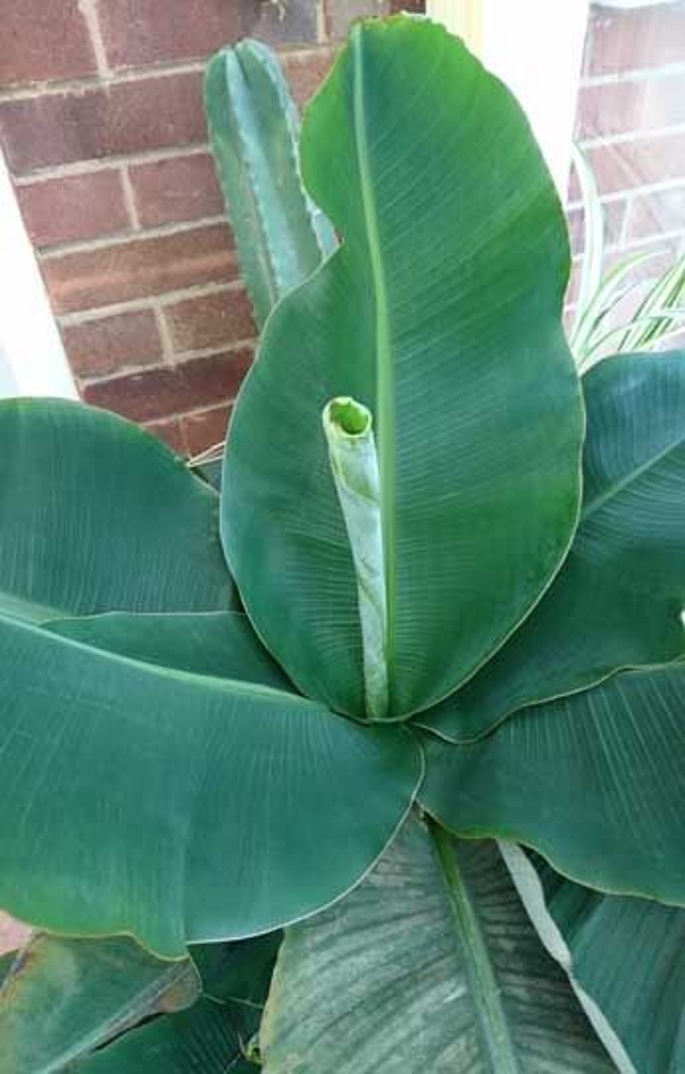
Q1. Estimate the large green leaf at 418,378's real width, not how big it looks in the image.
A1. approximately 22.7 centimetres

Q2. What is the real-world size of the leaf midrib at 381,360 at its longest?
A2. approximately 47.8 centimetres

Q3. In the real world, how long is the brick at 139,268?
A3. approximately 22.6 centimetres

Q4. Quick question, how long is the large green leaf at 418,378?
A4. approximately 47.8 centimetres

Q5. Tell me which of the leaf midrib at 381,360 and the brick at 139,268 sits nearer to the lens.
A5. the leaf midrib

